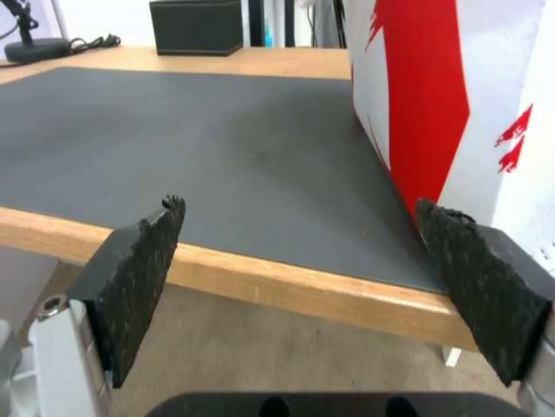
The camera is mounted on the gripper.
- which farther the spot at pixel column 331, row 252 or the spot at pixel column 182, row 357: The spot at pixel column 182, row 357.
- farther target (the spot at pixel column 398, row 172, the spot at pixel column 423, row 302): The spot at pixel column 398, row 172.
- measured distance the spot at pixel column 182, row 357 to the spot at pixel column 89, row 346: 1.067 m.
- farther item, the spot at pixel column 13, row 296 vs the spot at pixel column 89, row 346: The spot at pixel column 13, row 296.
